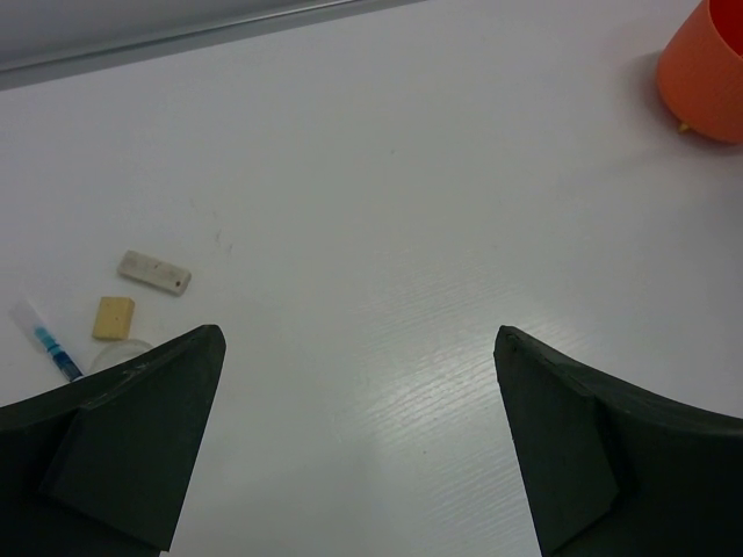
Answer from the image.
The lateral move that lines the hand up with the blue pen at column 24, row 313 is 26.4 centimetres left.
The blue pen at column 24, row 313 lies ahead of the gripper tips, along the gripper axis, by 12.0 centimetres.
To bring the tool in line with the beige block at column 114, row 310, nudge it left.
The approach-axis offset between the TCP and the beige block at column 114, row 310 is 12.0 centimetres.
